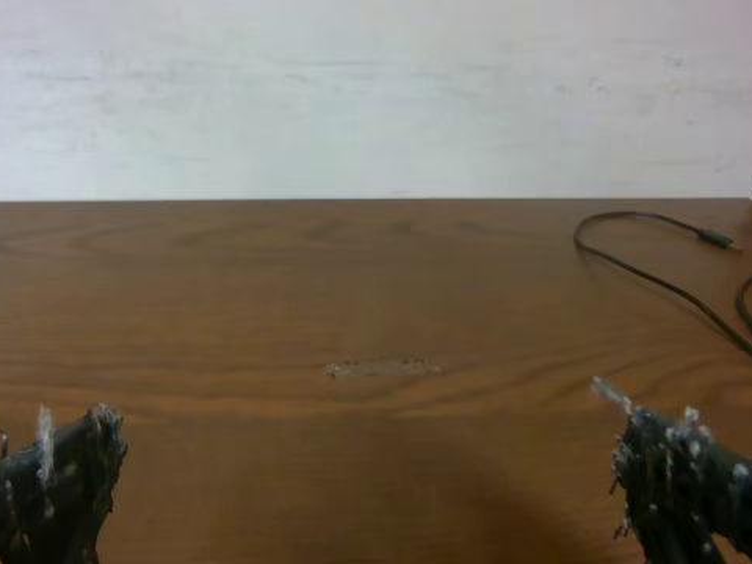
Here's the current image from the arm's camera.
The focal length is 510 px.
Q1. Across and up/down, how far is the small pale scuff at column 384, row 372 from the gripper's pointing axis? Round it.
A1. right by 1 inch, then down by 5 inches

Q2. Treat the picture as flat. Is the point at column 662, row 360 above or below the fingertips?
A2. above

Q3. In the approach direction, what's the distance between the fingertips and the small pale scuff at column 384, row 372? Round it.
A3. 9 inches

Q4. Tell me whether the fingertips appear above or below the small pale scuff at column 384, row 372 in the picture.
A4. below

